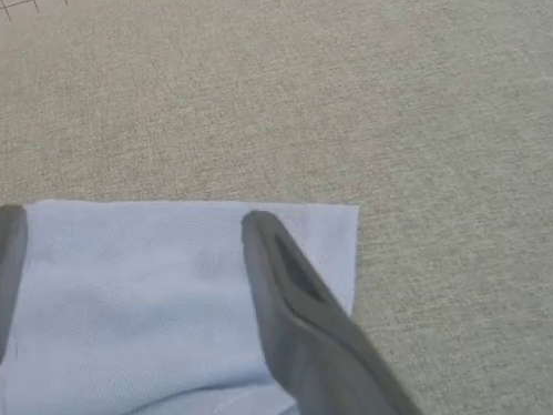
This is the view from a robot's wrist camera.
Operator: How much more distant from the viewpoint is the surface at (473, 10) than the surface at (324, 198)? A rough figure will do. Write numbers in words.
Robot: seventy-seven millimetres
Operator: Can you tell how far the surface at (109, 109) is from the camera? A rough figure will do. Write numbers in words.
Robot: two hundred sixty millimetres
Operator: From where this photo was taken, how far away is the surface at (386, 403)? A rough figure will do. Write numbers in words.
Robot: seventy-five millimetres
